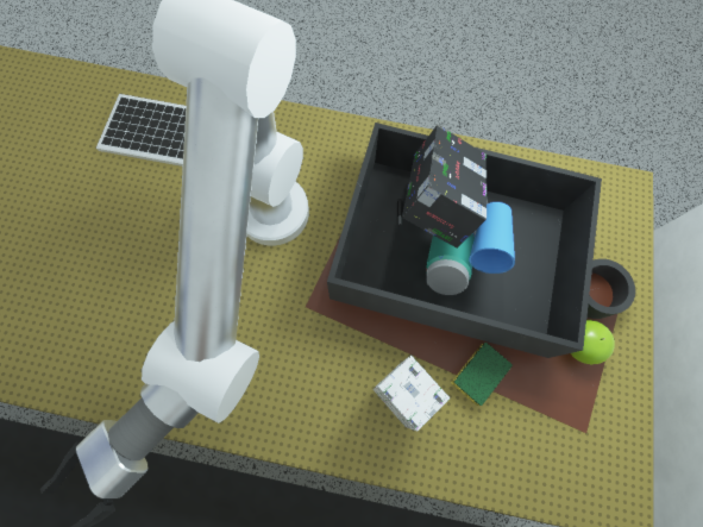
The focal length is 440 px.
The box @ (x=447, y=188) and the cup @ (x=495, y=239) are 11.9 centimetres apart.
Point (x=168, y=243) and the sponge @ (x=482, y=374) are 61.1 centimetres apart.
Point (x=345, y=26) and point (x=214, y=305) are 166.0 centimetres apart.
Point (x=356, y=243) and point (x=528, y=252) are 32.6 centimetres apart.
